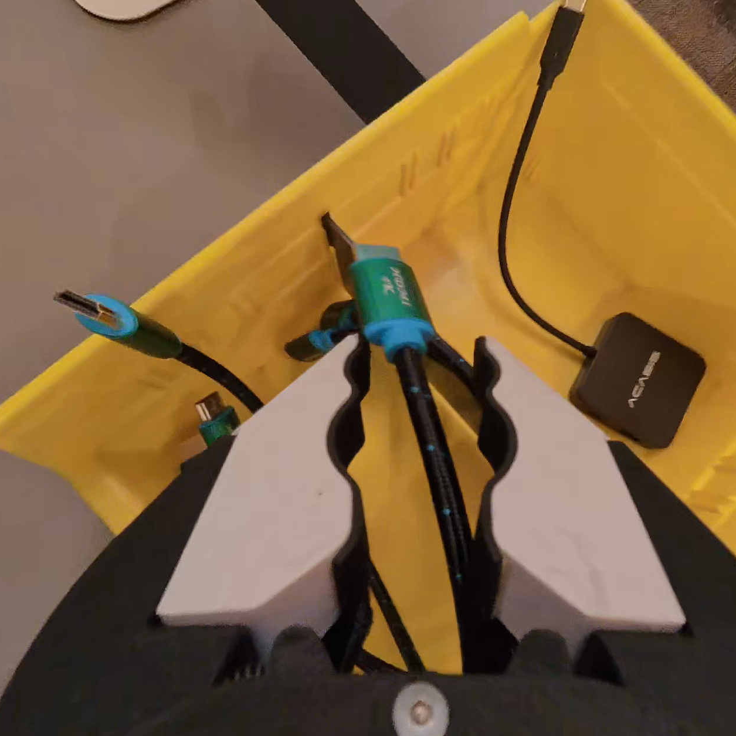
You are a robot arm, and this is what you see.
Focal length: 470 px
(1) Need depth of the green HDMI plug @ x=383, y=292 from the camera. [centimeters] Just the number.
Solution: 15
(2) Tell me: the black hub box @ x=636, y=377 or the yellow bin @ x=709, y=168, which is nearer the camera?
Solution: yellow bin
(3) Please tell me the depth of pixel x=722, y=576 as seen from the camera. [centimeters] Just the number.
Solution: 6
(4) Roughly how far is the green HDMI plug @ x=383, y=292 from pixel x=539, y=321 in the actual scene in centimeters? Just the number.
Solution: 14
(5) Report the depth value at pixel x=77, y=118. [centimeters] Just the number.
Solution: 29
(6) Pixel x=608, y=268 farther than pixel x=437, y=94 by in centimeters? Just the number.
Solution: 9
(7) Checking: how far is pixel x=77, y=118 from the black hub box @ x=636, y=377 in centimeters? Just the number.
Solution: 34
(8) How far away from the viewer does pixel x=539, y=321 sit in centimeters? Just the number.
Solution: 26
